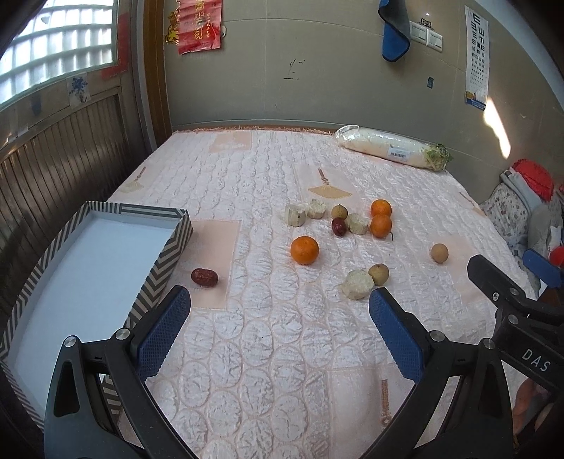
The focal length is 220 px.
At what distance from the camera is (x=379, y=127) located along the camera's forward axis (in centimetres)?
72.7

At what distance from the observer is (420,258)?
257 mm

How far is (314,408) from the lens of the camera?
133 millimetres

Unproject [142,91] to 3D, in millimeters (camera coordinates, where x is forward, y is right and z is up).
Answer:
(507, -455, 465)

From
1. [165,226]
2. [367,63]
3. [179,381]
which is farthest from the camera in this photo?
[367,63]

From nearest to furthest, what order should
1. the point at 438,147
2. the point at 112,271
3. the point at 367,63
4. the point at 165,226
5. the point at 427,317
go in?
1. the point at 427,317
2. the point at 112,271
3. the point at 165,226
4. the point at 438,147
5. the point at 367,63

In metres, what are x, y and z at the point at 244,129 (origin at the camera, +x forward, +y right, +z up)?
(0.597, -0.104, 0.304)

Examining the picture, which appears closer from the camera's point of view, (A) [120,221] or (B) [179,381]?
(B) [179,381]

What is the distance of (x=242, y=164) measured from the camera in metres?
0.42

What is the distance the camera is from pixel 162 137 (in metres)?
0.68

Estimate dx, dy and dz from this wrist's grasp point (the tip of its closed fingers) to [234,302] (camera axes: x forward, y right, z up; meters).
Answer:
(0.075, -0.045, -0.037)

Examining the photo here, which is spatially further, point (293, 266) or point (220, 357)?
point (293, 266)

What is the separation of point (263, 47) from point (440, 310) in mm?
825

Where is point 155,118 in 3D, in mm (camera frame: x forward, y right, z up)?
(610, -443, 403)

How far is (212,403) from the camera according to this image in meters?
0.13

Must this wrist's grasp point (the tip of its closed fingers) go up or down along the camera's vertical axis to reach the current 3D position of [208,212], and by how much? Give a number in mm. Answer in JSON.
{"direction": "up", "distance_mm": 62}

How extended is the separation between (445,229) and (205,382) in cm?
41.6

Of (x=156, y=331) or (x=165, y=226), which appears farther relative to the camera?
(x=165, y=226)

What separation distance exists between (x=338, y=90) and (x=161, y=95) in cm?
64.3

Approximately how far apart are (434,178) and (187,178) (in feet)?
1.91

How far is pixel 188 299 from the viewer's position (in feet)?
0.35

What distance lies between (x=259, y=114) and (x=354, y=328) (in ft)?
2.46

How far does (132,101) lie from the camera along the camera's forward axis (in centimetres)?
49.3

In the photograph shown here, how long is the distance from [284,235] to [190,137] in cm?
46.6

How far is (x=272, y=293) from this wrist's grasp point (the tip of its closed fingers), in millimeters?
93

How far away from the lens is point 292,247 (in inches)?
9.53

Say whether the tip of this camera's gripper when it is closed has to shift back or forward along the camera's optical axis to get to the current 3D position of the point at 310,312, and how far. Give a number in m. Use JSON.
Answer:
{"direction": "forward", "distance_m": 0.070}
